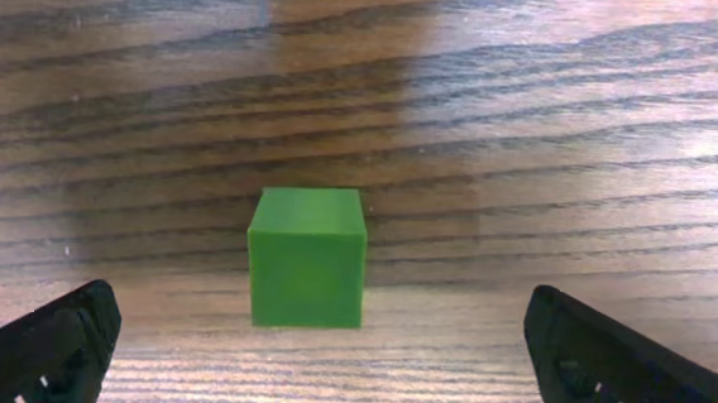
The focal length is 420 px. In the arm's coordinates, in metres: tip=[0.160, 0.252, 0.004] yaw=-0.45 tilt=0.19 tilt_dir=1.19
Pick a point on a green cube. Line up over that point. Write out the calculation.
Green cube: at (307, 258)
Going straight down, the gripper lands at: (316, 306)
Error right in the image ≈ -0.002 m
Error up in the image ≈ 0.016 m
Image right, in the arm's axes = (cos(yaw), sin(yaw)) = (cos(-0.45), sin(-0.45)) = (0.900, -0.435)
Image up, in the arm's axes = (-sin(yaw), cos(yaw)) = (0.435, 0.900)
Move = error right × image right + error up × image up = -0.002 × (0.900, -0.435) + 0.016 × (0.435, 0.900) = (0.005, 0.015) m
Target = tip + move = (0.160, 0.252) + (0.005, 0.015) = (0.165, 0.267) m
Length of the move = √(0.005² + 0.015²) = 0.016 m
Lined up before the move (within 0.02 m)? 0.016 < 0.02, so yes
